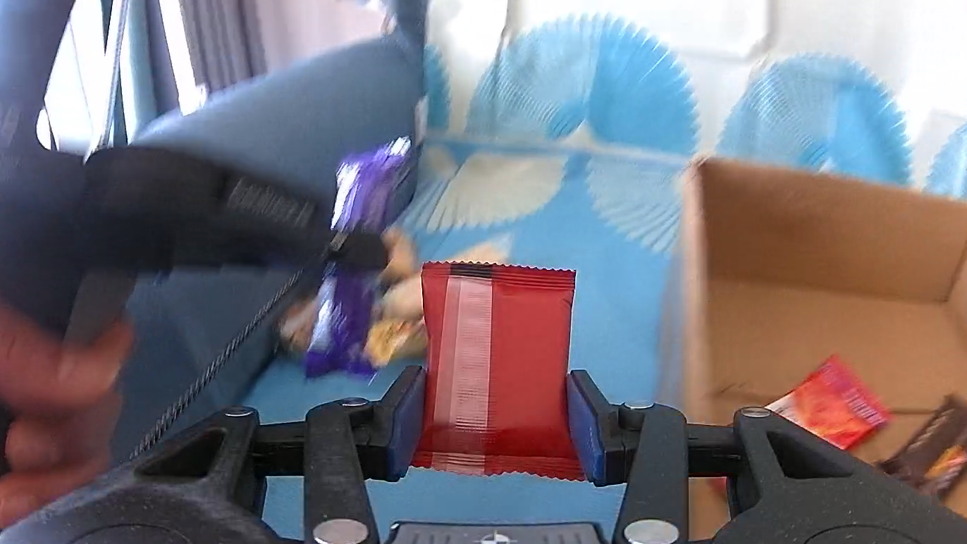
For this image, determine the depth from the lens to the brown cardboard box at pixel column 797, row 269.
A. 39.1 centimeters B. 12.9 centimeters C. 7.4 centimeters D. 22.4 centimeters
A. 39.1 centimeters

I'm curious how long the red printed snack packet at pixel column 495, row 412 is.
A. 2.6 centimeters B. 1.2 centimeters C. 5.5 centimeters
C. 5.5 centimeters

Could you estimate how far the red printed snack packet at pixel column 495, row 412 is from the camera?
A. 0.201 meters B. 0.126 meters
B. 0.126 meters

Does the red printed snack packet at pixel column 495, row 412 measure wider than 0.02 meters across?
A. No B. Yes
B. Yes

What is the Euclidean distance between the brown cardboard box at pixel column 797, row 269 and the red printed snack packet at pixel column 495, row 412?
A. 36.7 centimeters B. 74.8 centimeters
A. 36.7 centimeters

